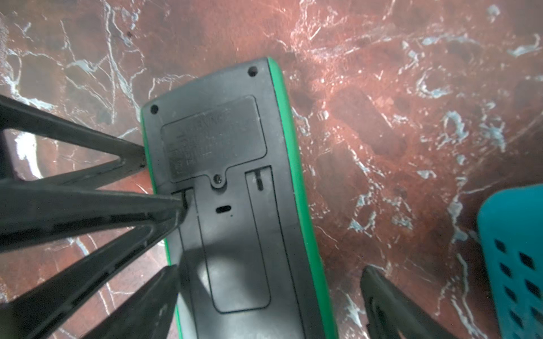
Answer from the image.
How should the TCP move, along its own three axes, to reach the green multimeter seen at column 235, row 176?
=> 0.017 meters to the left, 0.041 meters up, 0.021 meters forward
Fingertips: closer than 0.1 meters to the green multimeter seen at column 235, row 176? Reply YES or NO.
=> YES
